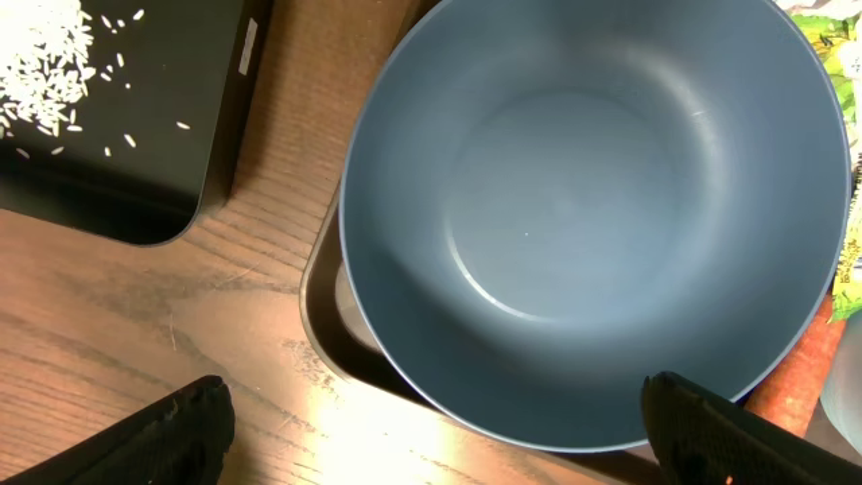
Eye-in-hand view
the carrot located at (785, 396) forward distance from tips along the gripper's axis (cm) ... 9.0
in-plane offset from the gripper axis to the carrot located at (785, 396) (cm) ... right by 17.6, down by 9.1
